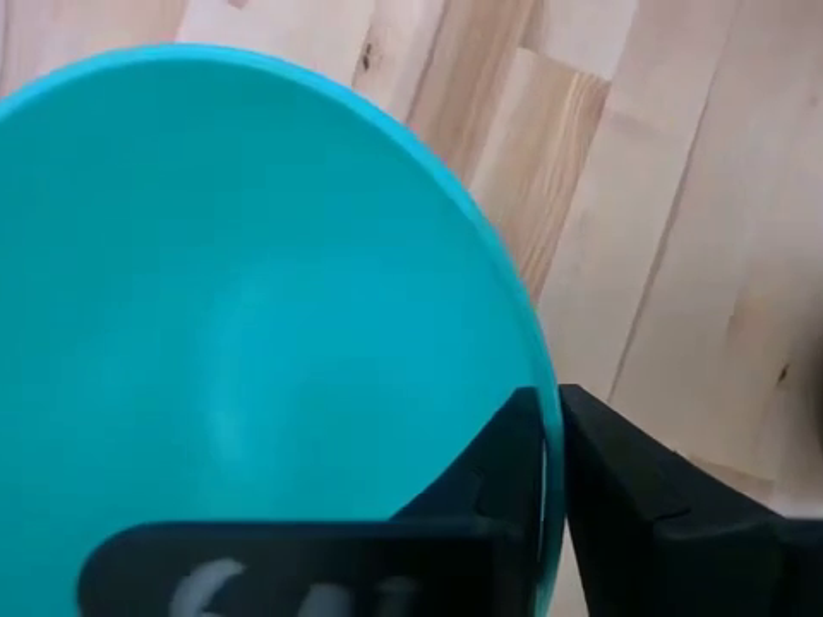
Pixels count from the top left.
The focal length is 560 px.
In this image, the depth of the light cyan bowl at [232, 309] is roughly 15 cm.
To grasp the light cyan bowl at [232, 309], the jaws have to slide left.
